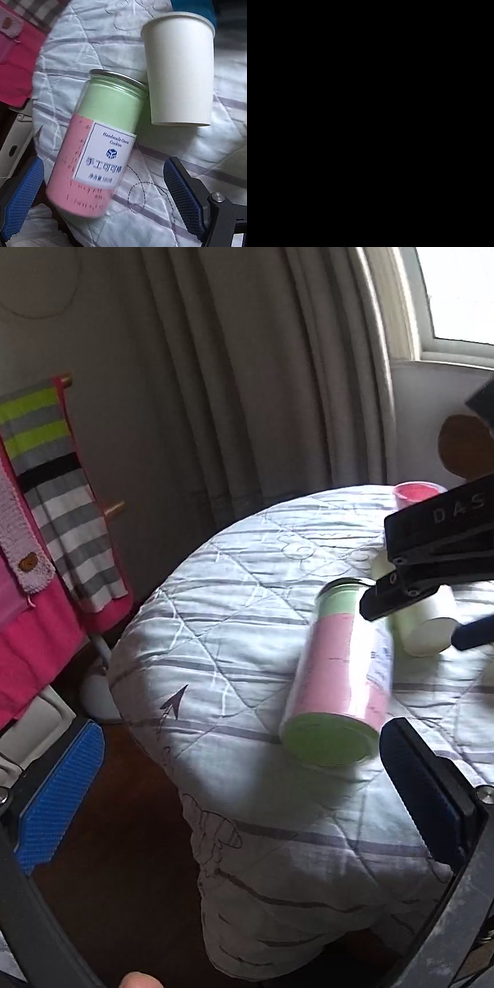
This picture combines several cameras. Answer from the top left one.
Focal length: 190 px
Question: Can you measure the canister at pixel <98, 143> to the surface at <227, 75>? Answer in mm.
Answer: 138 millimetres

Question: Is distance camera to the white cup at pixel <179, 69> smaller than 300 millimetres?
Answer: yes

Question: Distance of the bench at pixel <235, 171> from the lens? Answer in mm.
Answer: 145 millimetres

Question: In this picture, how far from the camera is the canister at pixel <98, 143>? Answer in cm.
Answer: 15.3 centimetres

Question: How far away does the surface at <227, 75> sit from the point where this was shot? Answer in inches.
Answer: 6.5 inches

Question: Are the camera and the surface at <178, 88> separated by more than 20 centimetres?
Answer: no

